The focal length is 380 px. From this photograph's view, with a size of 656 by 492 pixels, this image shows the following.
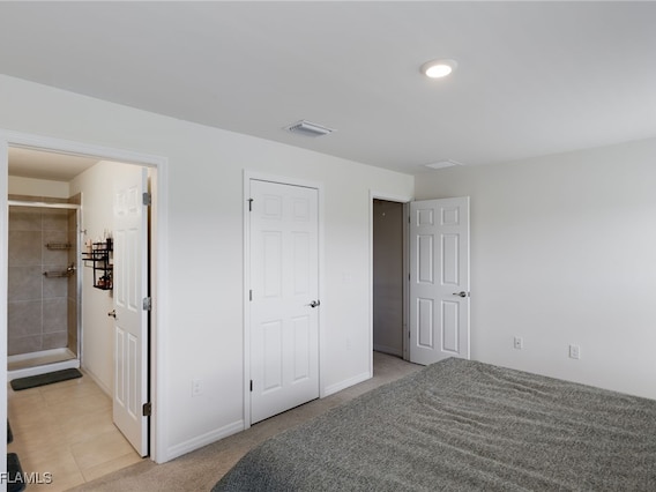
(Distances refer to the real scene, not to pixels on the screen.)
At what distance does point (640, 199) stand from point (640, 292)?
0.80 m

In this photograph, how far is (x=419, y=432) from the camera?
1595mm

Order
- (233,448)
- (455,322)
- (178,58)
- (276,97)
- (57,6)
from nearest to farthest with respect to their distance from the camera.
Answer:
(57,6)
(178,58)
(276,97)
(233,448)
(455,322)

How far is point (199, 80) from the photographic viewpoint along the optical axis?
2089 millimetres

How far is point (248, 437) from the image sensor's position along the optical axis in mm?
2945

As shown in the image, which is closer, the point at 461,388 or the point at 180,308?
the point at 461,388

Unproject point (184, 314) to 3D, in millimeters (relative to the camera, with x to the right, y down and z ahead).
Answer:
(-1022, 491, 2728)

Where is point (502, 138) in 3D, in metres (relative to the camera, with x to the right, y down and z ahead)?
(1.48, -0.91, 3.12)

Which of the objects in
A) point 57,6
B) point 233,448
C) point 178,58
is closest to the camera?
point 57,6

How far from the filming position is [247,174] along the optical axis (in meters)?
3.09

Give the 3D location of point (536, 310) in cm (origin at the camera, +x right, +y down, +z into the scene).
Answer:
(212, 65, 375)

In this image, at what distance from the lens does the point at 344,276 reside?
13.0 feet

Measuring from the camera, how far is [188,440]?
2.75m

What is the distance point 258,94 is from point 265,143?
0.96m

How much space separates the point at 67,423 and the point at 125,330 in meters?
1.05

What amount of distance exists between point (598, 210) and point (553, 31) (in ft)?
7.90

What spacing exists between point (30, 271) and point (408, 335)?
4.91 m

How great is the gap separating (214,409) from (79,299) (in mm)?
2927

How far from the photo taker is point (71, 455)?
274 cm

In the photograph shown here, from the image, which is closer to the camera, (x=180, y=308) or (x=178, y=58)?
(x=178, y=58)

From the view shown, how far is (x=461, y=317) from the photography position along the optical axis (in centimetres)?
423

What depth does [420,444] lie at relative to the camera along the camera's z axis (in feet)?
4.92

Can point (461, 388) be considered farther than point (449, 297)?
No
